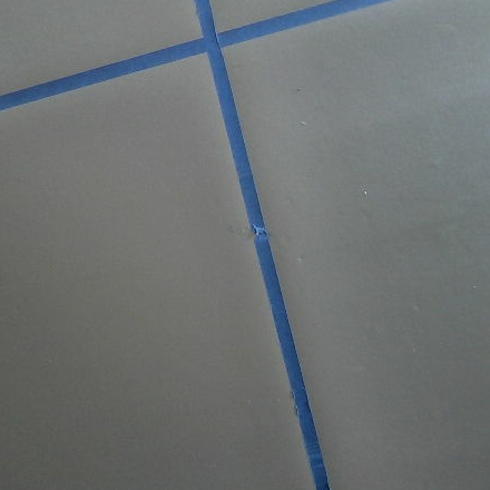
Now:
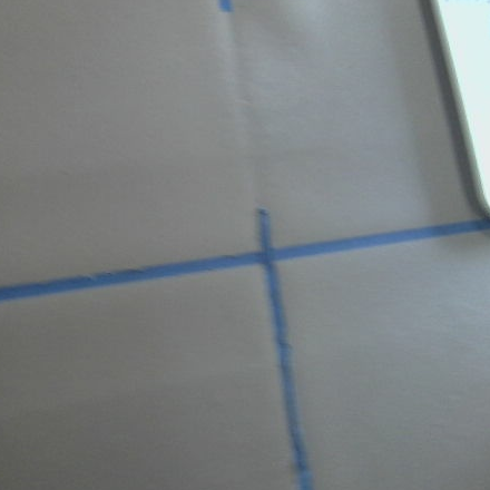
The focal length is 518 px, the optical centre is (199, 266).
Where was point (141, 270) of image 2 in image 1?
out of view
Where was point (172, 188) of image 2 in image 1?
out of view
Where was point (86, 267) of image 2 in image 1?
out of view
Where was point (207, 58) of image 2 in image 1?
out of view
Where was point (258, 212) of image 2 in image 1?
out of view
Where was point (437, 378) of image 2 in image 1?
out of view
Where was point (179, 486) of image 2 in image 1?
out of view
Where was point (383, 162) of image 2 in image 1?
out of view
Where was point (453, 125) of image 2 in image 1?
out of view
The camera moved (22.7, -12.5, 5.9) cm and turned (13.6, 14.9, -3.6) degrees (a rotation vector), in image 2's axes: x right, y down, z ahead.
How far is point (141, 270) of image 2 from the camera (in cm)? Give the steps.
Same point in image 1: out of view, so can't triangulate
Depth by eye ≈ 37.8 cm
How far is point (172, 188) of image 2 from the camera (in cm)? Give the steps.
Same point in image 1: out of view, so can't triangulate
Depth by eye ≈ 39.2 cm
